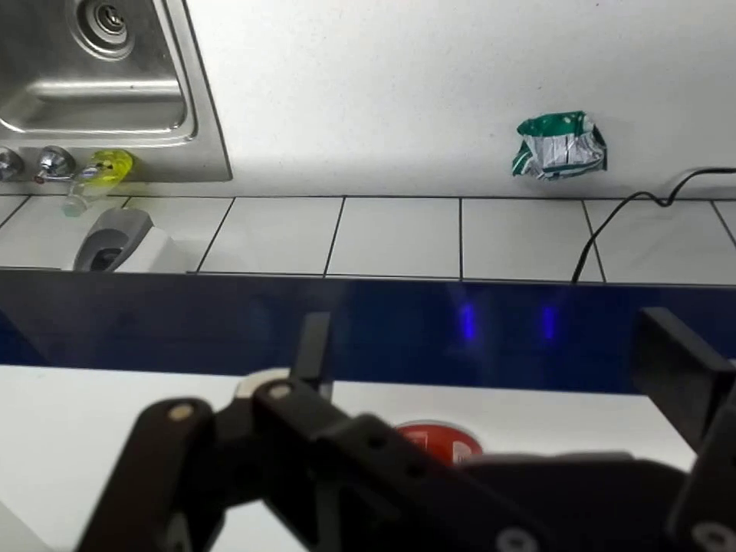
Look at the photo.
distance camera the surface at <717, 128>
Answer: About 82.7 cm from the camera.
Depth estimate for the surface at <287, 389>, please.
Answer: 11.5 cm.
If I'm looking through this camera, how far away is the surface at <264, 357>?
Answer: The camera is 28.3 cm from the surface at <264, 357>.
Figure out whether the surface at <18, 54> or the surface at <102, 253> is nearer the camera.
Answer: The surface at <102, 253>, it seems.
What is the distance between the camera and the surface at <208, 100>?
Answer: Looks like 89.4 cm.
